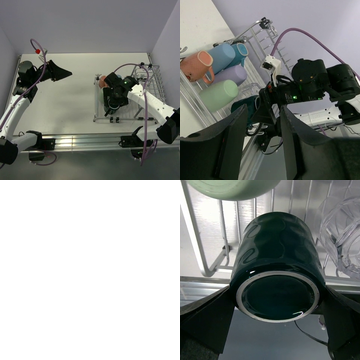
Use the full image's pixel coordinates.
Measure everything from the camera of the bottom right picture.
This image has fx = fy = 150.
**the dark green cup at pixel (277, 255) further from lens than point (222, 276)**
no

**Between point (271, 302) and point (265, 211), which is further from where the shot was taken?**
That's point (265, 211).

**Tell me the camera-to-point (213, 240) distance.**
The depth is 29.4 cm.

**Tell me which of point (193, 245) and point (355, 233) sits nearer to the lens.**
Point (355, 233).

